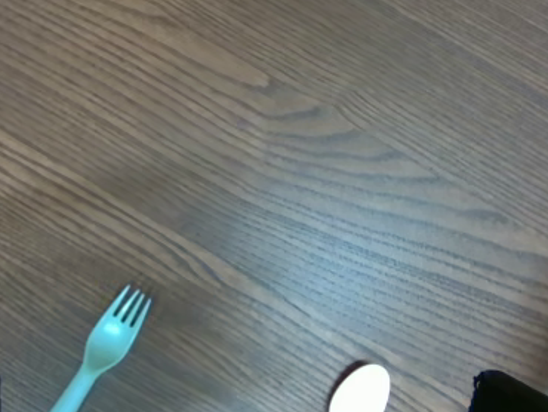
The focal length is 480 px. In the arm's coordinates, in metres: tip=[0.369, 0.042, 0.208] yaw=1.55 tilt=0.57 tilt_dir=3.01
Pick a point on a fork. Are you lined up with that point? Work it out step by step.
Fork: at (116, 331)
Spot straight below the gripper: (210, 305)
Gap right in the picture ≈ -0.059 m
Gap up in the picture ≈ -0.015 m
Picture right, in the arm's axes = (cos(yaw), sin(yaw)) = (cos(1.55), sin(1.55)) = (0.021, 1.000)
Picture up, in the arm's axes = (-sin(yaw), cos(yaw)) = (-1.000, 0.021)
Move = gap right × picture right + gap up × picture up = -0.059 × (0.021, 1.000) + (-0.015) × (-1.000, 0.021) = (0.014, -0.059) m
Target = tip + move = (0.369, 0.042) + (0.014, -0.059) = (0.383, -0.017) m
Length of the move = √(0.014² + (-0.059)²) = 0.061 m
Lined up (within 0.02 m)? 0.061 ≥ 0.02, so no
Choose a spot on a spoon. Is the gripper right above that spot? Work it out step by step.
Spoon: at (360, 397)
Spot straight below the gripper: (210, 305)
Gap right in the picture ≈ 0.096 m
Gap up in the picture ≈ -0.057 m
Picture right, in the arm's axes = (cos(yaw), sin(yaw)) = (cos(1.55), sin(1.55)) = (0.021, 1.000)
Picture up, in the arm's axes = (-sin(yaw), cos(yaw)) = (-1.000, 0.021)
Move = gap right × picture right + gap up × picture up = 0.096 × (0.021, 1.000) + (-0.057) × (-1.000, 0.021) = (0.059, 0.095) m
Target = tip + move = (0.369, 0.042) + (0.059, 0.095) = (0.428, 0.137) m
Length of the move = √(0.059² + 0.095²) = 0.112 m
Lined up (within 0.02 m)? 0.112 ≥ 0.02, so no
